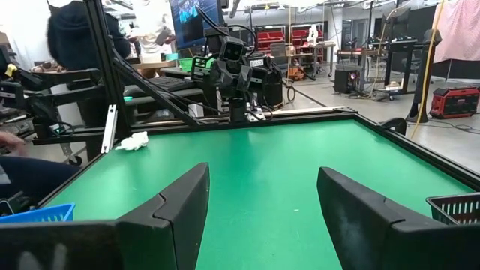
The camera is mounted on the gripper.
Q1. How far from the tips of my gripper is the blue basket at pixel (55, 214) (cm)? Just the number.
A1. 35.2

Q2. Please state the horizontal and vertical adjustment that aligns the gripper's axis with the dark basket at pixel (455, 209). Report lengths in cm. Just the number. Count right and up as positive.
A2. (+25.8, -13.6)

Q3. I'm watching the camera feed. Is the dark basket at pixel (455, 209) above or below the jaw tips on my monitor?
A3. below

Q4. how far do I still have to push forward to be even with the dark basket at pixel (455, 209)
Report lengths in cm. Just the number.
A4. 15.4

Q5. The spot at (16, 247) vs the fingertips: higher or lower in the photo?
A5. lower

